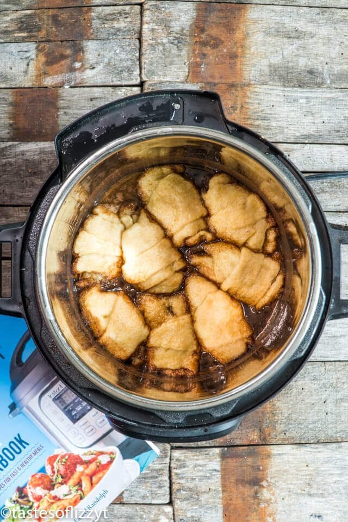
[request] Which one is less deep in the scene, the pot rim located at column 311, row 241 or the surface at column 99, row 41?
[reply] pot rim located at column 311, row 241
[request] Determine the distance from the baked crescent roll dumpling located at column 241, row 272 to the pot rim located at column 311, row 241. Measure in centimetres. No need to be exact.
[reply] 9
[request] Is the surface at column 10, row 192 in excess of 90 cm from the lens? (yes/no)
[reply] no
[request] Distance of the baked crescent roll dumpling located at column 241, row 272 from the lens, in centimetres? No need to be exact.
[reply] 61
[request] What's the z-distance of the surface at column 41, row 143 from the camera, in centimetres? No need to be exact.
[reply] 67
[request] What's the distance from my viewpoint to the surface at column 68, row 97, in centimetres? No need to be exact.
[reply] 67
